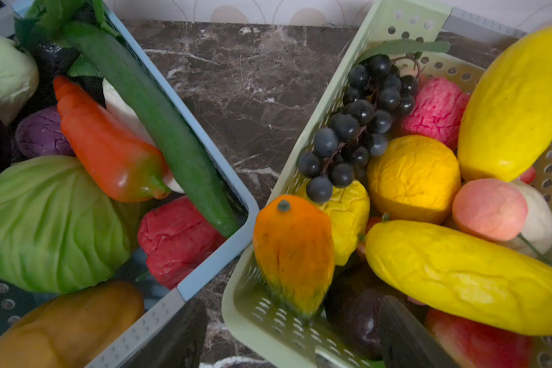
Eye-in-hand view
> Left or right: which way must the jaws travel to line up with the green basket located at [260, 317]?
left
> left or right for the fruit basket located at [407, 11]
right
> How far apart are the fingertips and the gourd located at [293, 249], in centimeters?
2.8
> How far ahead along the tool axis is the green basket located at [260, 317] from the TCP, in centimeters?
3.0
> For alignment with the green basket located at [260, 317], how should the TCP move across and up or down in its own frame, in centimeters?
1.8 left, then 4.5 down
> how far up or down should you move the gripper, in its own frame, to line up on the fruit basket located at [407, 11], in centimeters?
12.3 up
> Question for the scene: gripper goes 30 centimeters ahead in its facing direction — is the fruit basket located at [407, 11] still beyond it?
No
